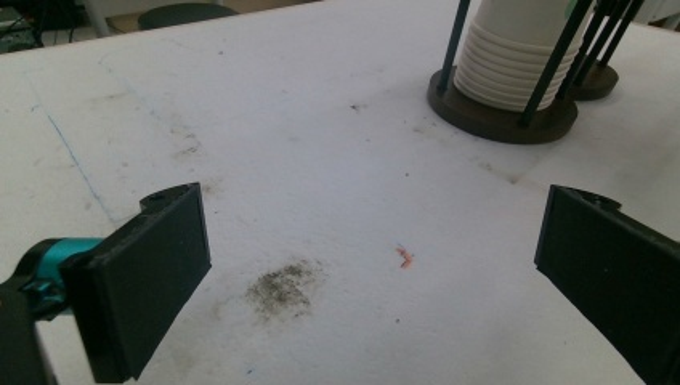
Straight-line distance, the small orange scrap located at (404,257) to point (276,68): 22.3 centimeters.
The z-distance from the camera to the small orange scrap located at (404,257) is 15.4 centimeters.
Point (594,243) appears at a camera distance of 6.9 centimeters.
Point (420,233) sits 16.5 centimeters from the camera.
The photo places point (494,117) at a depth of 23.4 centimeters.
Point (420,233) lies at a distance from point (441,161) of about 6.5 centimeters.
Judging by eye, point (441,161) is 21.2 centimeters from the camera.
